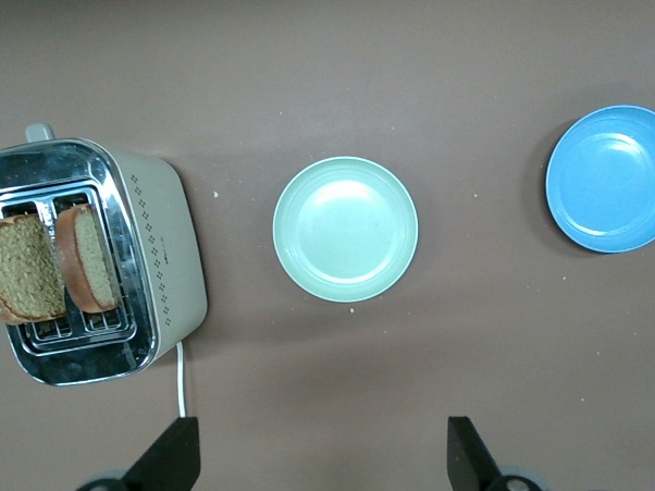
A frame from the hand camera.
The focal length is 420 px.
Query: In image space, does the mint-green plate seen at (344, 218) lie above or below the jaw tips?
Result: Above
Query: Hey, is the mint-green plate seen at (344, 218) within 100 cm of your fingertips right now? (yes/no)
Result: Yes
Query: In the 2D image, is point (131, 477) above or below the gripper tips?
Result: Below
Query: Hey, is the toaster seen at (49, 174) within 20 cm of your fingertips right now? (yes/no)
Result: No
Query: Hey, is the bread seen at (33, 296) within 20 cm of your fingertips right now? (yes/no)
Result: No
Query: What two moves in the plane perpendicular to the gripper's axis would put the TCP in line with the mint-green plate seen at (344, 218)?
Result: 0.1 cm left, 9.1 cm up
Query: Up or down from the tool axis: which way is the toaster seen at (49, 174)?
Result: Up
